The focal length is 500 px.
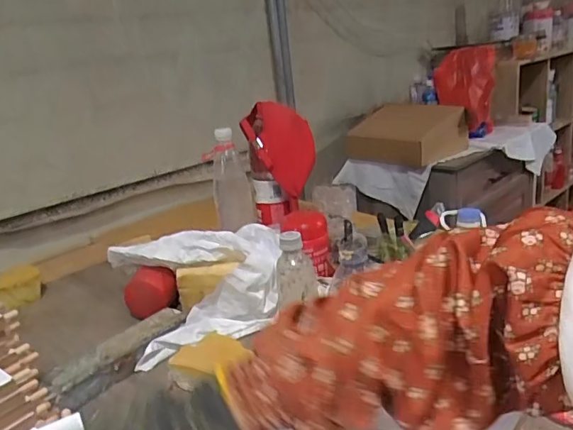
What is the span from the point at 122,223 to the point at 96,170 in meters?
0.158

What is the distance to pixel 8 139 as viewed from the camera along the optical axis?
3.416 ft

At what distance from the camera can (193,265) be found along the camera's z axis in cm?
80.3

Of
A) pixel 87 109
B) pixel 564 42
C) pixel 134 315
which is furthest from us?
pixel 564 42

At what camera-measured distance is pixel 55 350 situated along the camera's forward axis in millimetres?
755

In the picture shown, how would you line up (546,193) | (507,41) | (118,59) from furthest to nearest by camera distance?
(546,193), (507,41), (118,59)

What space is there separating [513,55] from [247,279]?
1.662 meters

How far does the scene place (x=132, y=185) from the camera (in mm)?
1275

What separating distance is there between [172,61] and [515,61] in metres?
1.344

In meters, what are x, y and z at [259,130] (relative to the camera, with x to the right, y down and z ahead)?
(-0.051, -0.164, 0.968)

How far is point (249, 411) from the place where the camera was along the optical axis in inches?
12.00

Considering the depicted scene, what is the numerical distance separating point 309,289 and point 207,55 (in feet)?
2.908

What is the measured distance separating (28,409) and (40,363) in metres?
0.251

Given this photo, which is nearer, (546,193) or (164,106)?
(164,106)

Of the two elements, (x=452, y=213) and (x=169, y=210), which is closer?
(x=452, y=213)

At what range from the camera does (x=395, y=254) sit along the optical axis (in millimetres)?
851

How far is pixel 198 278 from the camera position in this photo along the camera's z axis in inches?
30.94

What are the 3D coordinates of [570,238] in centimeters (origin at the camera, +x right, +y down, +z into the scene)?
(15.1, 1.3, 26.6)

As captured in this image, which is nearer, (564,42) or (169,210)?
(169,210)

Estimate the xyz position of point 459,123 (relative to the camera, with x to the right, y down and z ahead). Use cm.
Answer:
(54.8, -29.0, 157.9)

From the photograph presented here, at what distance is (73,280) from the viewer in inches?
38.53

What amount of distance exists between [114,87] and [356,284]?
116.1 centimetres

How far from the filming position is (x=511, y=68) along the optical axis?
6.236ft
